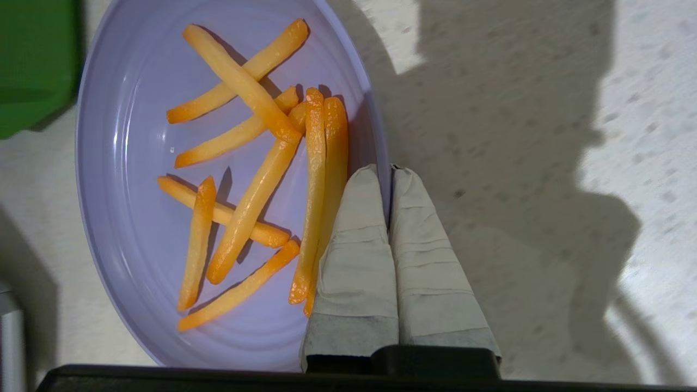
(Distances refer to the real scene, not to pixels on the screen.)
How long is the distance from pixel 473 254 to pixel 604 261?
45mm

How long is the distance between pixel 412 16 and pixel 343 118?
0.169 feet

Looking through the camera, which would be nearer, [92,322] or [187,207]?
[187,207]

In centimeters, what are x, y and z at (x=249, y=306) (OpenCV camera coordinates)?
(-5.2, 5.7, 18.1)

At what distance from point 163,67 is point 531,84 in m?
0.182

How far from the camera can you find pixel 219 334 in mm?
188

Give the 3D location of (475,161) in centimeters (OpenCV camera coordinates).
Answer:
(5.1, -1.4, 14.1)

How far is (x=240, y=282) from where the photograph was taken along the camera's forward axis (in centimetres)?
18.1

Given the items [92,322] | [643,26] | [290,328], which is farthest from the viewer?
[92,322]

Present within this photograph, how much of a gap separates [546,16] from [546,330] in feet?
0.386

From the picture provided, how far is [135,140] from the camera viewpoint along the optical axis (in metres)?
0.206

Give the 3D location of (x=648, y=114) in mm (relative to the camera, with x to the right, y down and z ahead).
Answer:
(101, -28, 117)

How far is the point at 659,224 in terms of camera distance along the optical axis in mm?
119

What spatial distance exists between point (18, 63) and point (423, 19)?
290 mm

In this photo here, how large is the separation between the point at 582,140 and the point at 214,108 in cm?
16.4

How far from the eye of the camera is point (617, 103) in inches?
4.71

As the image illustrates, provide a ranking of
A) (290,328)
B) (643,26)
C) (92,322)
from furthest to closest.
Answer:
(92,322) > (290,328) > (643,26)

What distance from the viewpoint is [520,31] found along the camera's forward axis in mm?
129

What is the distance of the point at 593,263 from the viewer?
12.6 centimetres

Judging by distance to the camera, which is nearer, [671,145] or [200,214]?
[671,145]

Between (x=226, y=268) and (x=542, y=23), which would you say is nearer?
(x=542, y=23)

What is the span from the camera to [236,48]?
0.169 metres

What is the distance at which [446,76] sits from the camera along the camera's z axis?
0.142 metres
